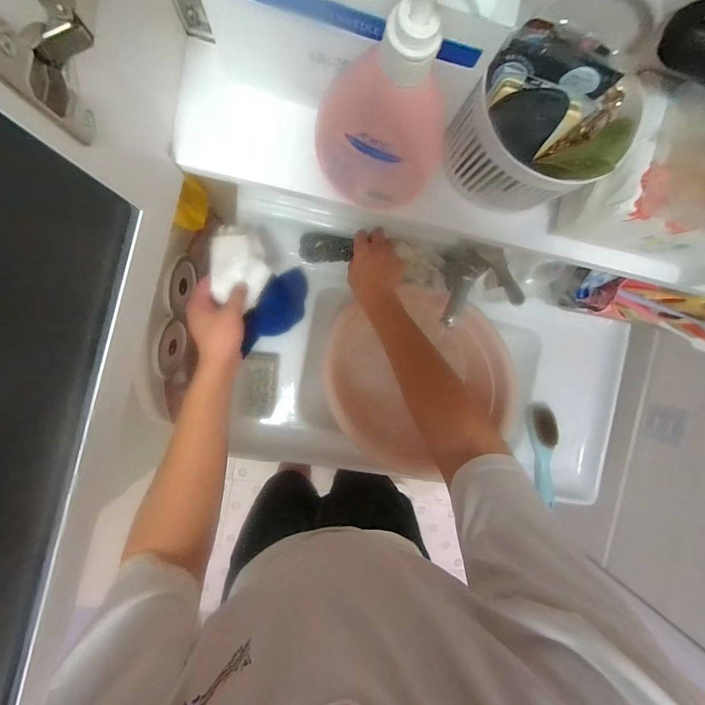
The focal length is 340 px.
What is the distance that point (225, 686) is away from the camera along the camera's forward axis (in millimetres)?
249

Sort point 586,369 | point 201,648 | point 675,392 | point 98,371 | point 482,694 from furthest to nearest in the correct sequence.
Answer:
point 586,369, point 675,392, point 201,648, point 98,371, point 482,694

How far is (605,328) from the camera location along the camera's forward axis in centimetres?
68.1

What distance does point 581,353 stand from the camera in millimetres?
704

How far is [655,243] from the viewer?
0.953ft

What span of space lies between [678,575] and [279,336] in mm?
810

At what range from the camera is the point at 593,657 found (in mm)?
208

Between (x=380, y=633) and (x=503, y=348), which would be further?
(x=503, y=348)

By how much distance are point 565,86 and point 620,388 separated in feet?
2.27

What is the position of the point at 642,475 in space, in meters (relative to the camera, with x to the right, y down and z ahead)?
(0.547, 0.233, 0.639)

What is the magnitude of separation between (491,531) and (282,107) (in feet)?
1.40

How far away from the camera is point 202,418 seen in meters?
0.41

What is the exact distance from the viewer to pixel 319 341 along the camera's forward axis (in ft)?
2.14

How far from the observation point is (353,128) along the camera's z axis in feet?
0.68

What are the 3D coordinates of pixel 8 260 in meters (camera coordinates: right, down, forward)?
(-0.208, -0.056, 0.205)

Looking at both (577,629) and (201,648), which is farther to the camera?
(201,648)

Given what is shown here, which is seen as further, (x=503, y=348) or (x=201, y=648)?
(x=503, y=348)

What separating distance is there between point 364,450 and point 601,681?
42.8cm

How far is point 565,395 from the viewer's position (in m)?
0.71

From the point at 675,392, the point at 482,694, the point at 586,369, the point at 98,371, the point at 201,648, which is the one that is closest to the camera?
the point at 482,694

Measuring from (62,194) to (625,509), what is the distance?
36.99 inches

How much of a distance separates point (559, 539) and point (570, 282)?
44.1 centimetres

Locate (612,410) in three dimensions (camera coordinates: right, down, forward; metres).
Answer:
(0.527, 0.118, 0.686)
